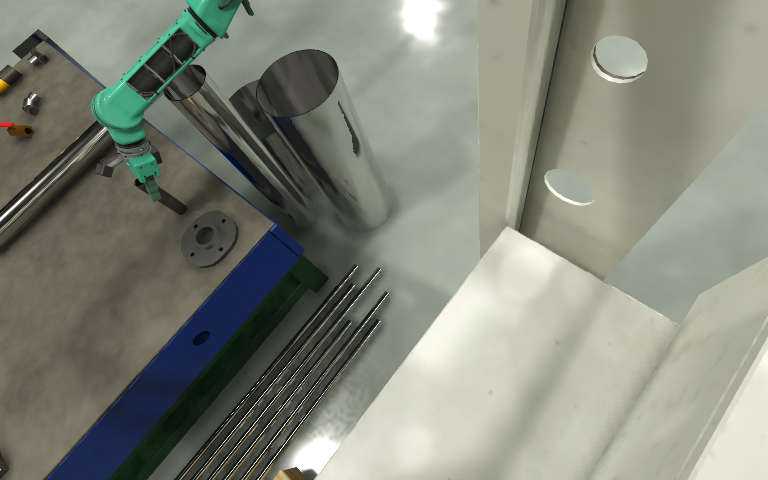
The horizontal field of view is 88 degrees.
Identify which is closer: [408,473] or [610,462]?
[610,462]

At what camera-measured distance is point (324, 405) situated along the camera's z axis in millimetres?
1262

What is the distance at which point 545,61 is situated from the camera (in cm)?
30.5

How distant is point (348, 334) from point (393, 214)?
0.46m

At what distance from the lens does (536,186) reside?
1.603 ft

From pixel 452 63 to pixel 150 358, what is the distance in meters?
1.54

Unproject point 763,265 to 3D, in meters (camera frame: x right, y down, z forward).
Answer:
(0.315, 0.021, 0.330)

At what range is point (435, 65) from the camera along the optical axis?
1723 mm

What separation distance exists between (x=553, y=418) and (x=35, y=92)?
1.98 meters

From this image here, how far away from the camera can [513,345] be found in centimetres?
46.0

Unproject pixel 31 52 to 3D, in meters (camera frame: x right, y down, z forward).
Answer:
(-1.383, -0.736, 1.561)

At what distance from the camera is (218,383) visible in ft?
4.10

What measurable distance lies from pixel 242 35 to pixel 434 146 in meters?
1.30

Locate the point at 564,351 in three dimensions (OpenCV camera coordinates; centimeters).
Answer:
(20.3, 12.5, 44.6)

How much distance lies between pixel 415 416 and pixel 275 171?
954 mm

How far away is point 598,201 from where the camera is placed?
16.99 inches

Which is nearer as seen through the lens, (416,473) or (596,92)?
(596,92)

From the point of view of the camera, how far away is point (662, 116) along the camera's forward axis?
0.30 m

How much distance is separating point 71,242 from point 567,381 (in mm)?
1322

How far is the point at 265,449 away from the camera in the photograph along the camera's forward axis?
122.6 cm

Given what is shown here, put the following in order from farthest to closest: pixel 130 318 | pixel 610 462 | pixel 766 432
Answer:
pixel 130 318 > pixel 610 462 > pixel 766 432

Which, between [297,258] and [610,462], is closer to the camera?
[610,462]

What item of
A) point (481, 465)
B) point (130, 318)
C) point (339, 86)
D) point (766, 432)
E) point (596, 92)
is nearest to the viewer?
point (766, 432)
